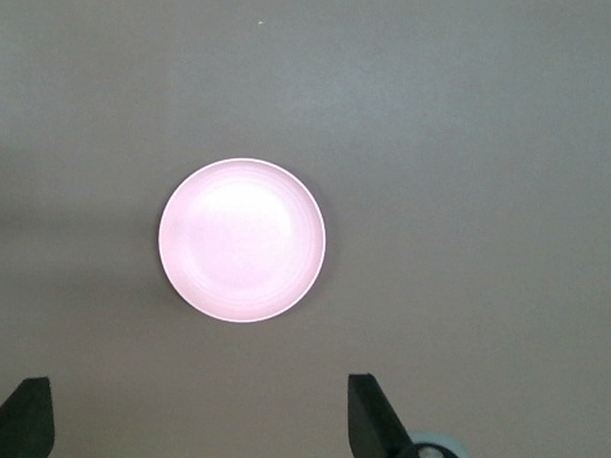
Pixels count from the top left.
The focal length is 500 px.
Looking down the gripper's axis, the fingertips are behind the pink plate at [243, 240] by 44.1 cm.
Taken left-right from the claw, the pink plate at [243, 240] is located 2.6 cm to the right.
